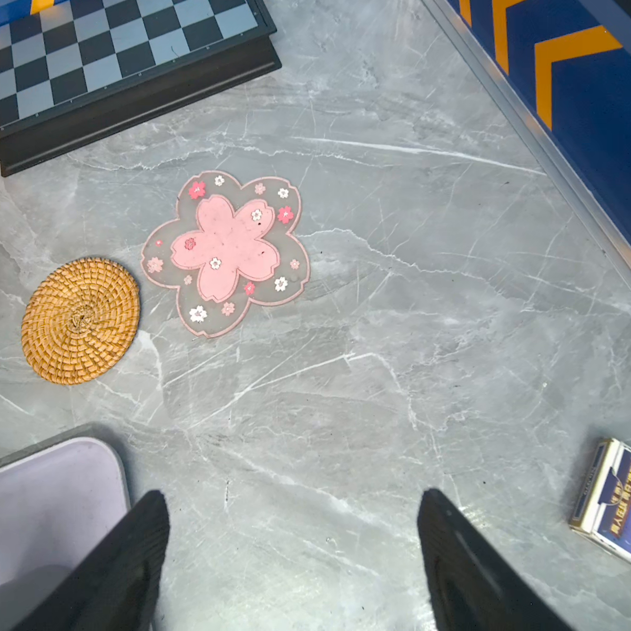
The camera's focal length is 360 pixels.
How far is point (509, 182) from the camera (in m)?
0.31
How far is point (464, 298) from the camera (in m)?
0.28
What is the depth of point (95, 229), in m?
0.34
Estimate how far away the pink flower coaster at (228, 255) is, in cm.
32.0
